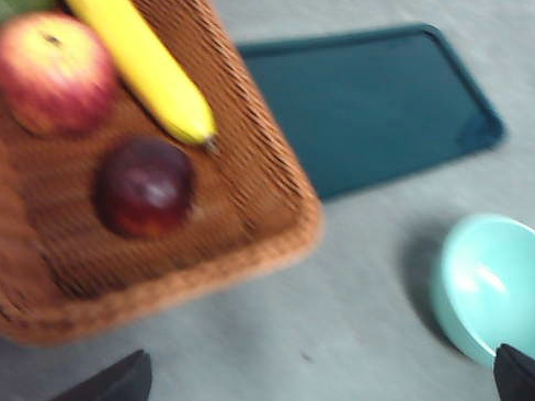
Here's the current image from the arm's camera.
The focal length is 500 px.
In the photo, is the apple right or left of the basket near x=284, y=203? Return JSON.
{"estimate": "left"}
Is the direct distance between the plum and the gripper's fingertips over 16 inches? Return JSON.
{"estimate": false}
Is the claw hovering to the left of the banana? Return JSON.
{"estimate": false}
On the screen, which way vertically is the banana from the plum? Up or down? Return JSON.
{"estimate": "up"}
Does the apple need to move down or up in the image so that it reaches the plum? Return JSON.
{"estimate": "down"}
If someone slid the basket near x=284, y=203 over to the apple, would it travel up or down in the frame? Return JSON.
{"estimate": "up"}
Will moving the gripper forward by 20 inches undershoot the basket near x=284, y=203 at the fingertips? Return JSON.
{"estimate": false}
